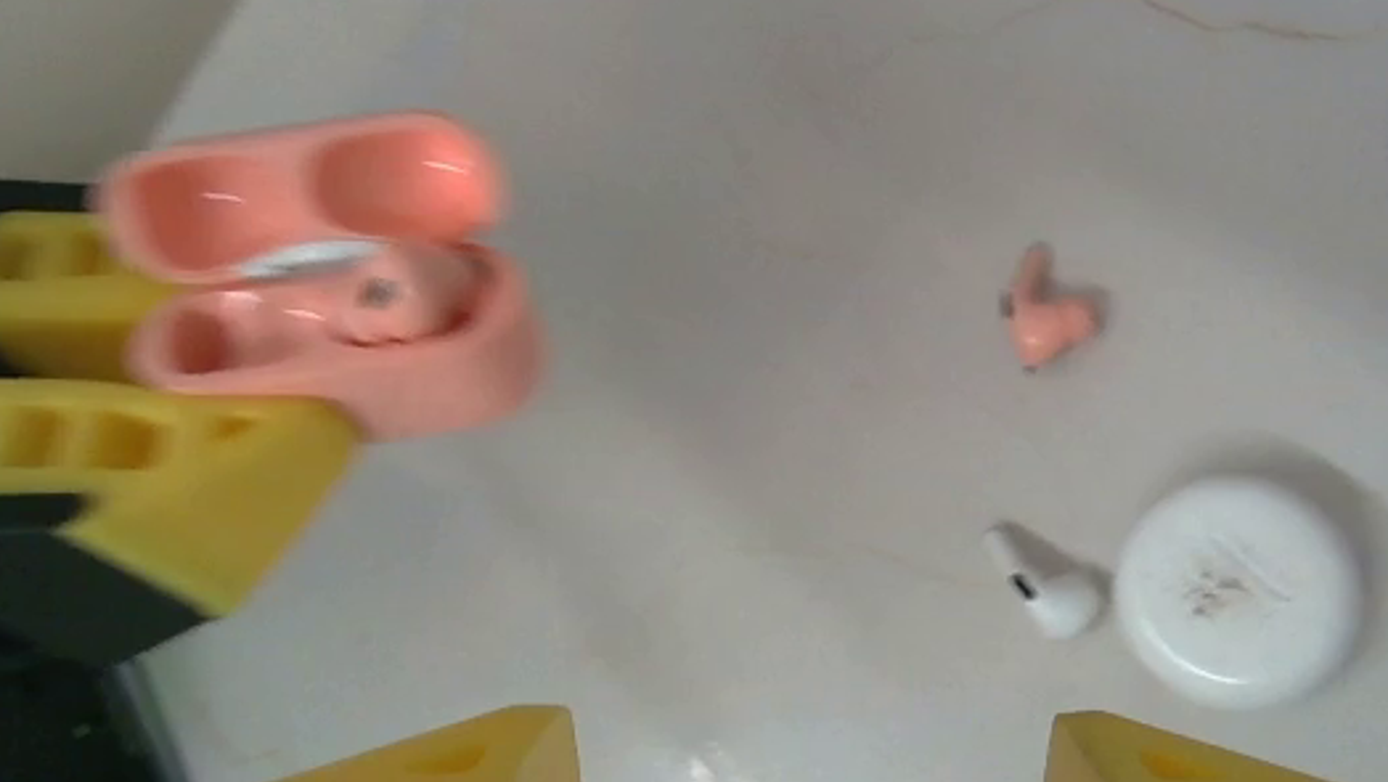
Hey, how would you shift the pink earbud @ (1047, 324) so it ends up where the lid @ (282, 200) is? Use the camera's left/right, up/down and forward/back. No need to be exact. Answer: left: 14 centimetres; up: 1 centimetre; back: 10 centimetres
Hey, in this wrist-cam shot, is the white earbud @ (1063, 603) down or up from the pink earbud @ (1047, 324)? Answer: down
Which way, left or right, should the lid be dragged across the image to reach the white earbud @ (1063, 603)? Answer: right
